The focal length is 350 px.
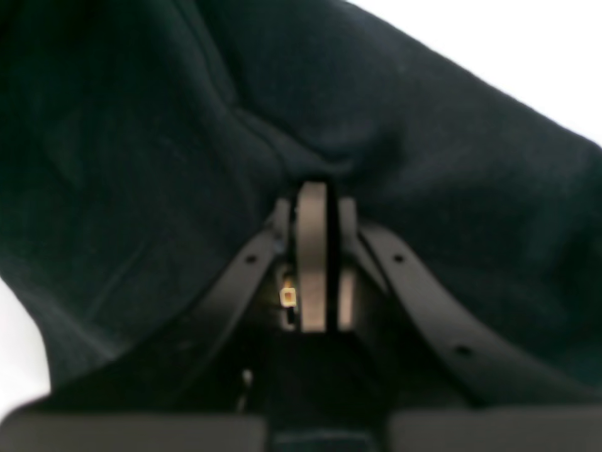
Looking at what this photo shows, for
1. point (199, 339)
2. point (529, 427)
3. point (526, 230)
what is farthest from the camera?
point (526, 230)

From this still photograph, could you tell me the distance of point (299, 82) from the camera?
0.125 metres

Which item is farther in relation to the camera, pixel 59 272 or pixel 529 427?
pixel 59 272

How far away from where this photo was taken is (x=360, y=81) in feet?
0.396

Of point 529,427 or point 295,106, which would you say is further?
point 295,106

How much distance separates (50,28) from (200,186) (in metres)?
0.084

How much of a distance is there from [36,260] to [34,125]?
0.054m

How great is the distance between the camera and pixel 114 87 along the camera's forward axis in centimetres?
14.0

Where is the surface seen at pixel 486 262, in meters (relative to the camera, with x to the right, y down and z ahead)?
(0.071, 0.014, 0.127)

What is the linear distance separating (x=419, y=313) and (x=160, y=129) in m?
0.119

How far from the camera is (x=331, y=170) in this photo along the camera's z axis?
0.127 meters

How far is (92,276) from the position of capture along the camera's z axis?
0.466ft

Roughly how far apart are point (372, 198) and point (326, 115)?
0.035 metres

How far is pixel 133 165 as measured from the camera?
0.141 meters

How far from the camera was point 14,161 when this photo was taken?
14.8cm

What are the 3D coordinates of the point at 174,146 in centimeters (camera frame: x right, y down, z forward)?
(-4.9, -3.1, 13.8)

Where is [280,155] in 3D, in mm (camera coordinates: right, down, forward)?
(-7, -26, 129)

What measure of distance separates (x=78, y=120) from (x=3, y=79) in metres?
0.035

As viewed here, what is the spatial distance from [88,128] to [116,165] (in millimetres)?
18

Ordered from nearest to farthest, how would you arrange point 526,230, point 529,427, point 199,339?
point 529,427, point 199,339, point 526,230

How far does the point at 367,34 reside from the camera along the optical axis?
119mm

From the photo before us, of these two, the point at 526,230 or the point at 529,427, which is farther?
the point at 526,230

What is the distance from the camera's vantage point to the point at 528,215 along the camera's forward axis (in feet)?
0.398
